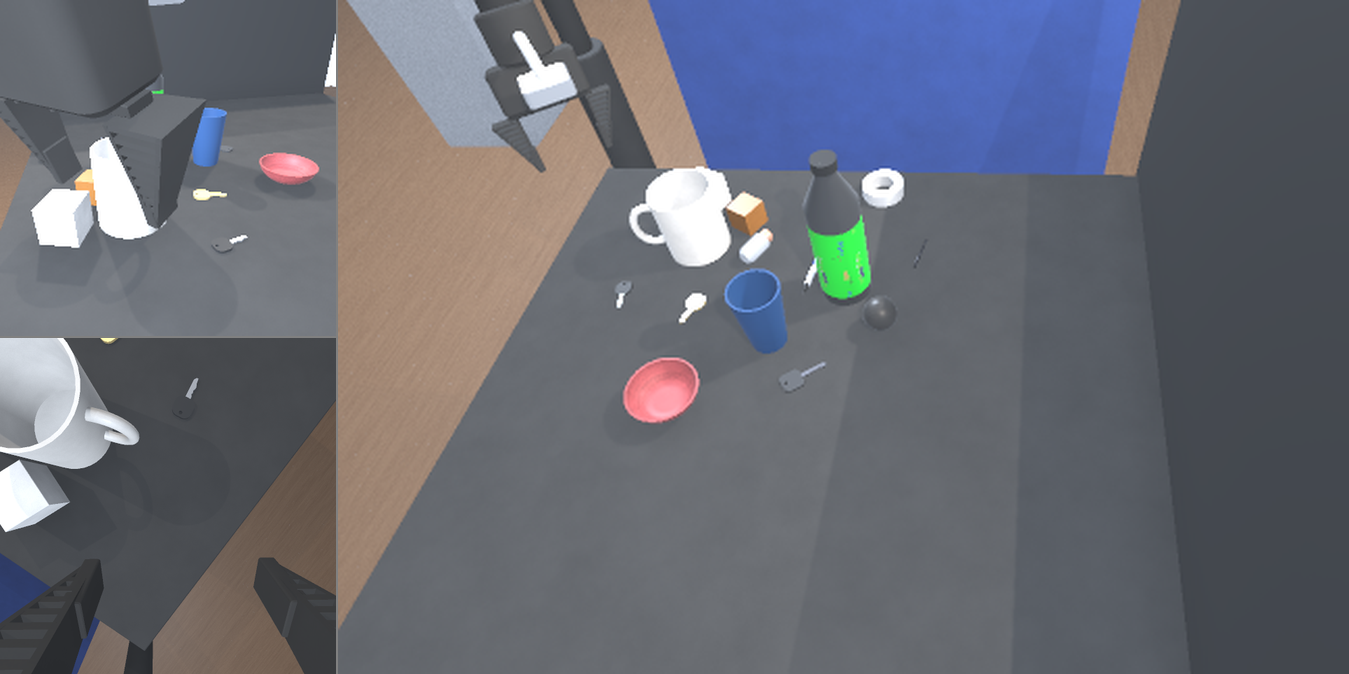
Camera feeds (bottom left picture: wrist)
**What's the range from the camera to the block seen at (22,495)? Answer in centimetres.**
18.7 cm

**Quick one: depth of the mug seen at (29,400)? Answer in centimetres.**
20.6 cm

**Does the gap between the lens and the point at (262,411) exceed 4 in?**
yes

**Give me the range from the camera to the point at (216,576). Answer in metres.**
1.154 m

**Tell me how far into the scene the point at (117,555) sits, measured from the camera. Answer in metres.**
0.245 m

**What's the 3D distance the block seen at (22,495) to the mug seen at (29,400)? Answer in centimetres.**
9.8 cm

